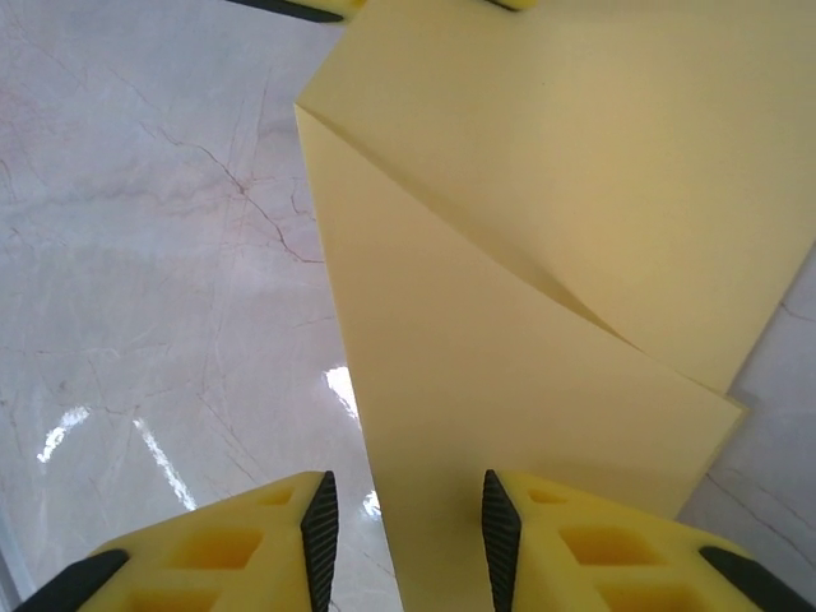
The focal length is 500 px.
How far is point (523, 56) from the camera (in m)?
0.099
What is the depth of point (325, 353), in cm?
12.9
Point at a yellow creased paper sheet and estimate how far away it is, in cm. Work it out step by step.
Location: (562, 190)
Edges: (337, 305), (773, 305)
Size in pixels = 773 - 337 = 436 px
True size ~ 8.3 cm
Depth = focal length * true size / size in pixels = 500 * 8.3 / 436 = 9.5 cm
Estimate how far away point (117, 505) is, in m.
0.157
